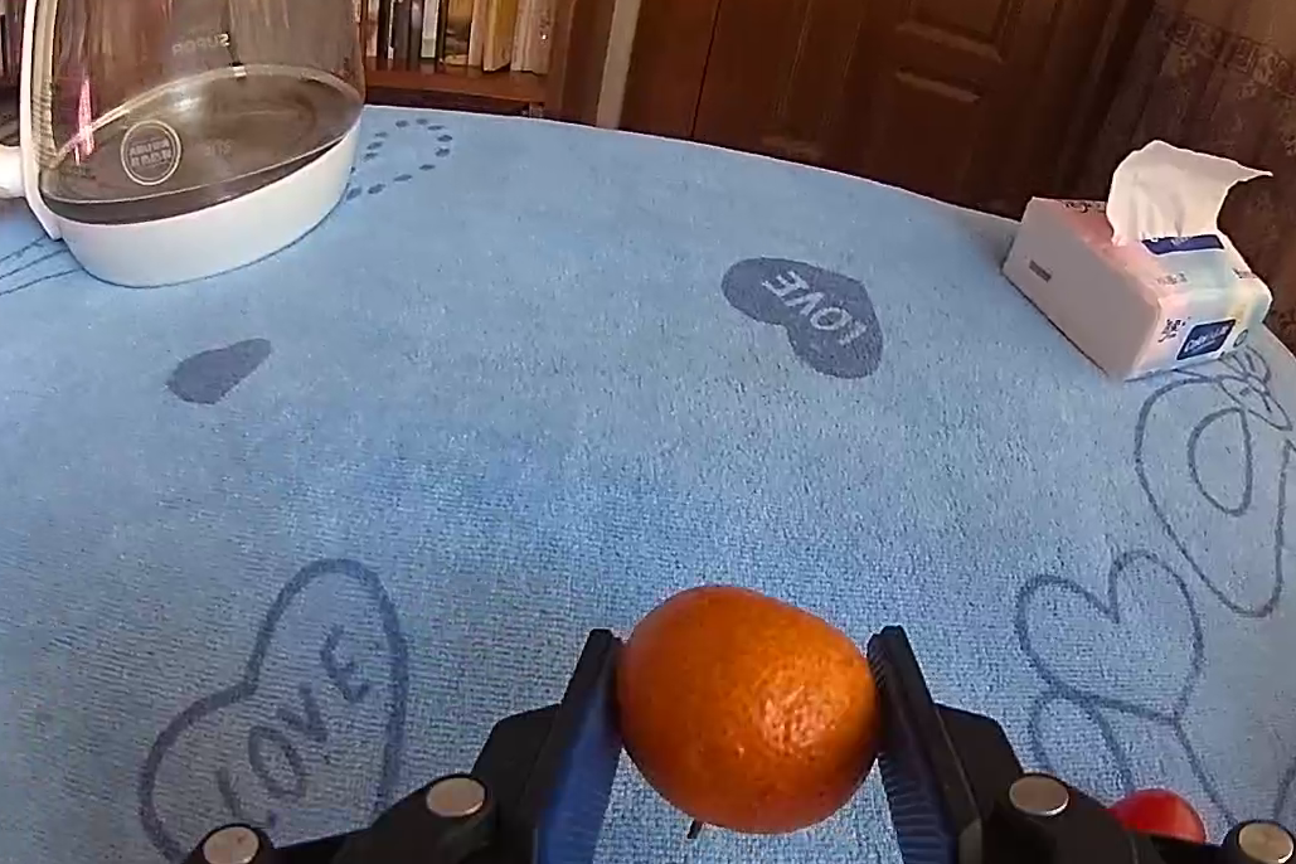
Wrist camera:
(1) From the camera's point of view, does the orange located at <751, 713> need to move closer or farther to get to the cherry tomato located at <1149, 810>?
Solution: farther
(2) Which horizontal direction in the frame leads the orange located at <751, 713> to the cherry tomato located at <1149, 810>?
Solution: right
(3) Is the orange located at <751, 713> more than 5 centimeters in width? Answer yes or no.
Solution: no
